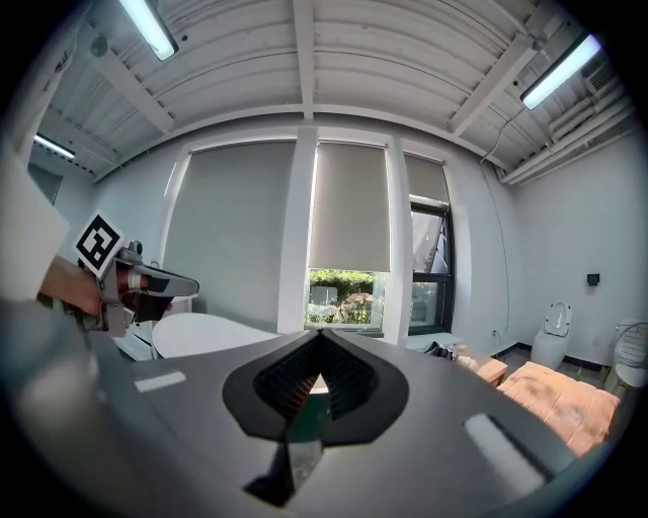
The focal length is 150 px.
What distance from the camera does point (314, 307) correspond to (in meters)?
1.569

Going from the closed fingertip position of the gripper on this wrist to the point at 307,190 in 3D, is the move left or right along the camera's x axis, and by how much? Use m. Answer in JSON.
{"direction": "left", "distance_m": 0.119}

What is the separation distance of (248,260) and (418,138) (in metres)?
2.348

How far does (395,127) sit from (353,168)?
75.8cm

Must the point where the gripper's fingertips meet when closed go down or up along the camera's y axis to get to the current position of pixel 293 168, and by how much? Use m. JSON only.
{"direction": "up", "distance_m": 0.884}

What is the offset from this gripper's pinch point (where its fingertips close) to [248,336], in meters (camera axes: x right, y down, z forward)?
(-0.584, 0.601, 0.986)

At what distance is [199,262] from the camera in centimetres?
137.5

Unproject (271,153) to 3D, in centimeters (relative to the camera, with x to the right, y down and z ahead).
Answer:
(-56.7, -117.9, 151.8)

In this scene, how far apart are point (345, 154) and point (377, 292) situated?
5.177 feet

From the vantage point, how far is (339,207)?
57.21 inches

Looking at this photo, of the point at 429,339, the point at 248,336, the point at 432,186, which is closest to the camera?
the point at 248,336

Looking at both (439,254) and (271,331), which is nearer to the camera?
(271,331)

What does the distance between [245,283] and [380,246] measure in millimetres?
1344

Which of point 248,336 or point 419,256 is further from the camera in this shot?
point 419,256

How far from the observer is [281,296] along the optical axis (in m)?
1.202

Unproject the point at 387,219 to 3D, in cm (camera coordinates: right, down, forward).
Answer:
(66.5, -37.4, 145.2)

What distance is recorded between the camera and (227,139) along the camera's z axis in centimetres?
142.7

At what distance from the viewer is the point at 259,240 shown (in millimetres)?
1413

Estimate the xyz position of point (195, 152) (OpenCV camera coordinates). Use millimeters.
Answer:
(-1725, -1431, 1505)

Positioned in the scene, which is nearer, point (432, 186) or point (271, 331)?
point (271, 331)

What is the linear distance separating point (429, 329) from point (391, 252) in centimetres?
108.4

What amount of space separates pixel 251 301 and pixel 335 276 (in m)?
0.876

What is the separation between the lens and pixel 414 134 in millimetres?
1368

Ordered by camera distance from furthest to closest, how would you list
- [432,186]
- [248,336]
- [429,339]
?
[432,186], [429,339], [248,336]

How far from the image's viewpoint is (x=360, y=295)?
1.579 metres

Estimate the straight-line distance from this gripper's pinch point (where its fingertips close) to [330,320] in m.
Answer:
1.587

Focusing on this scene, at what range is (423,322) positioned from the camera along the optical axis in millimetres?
1586
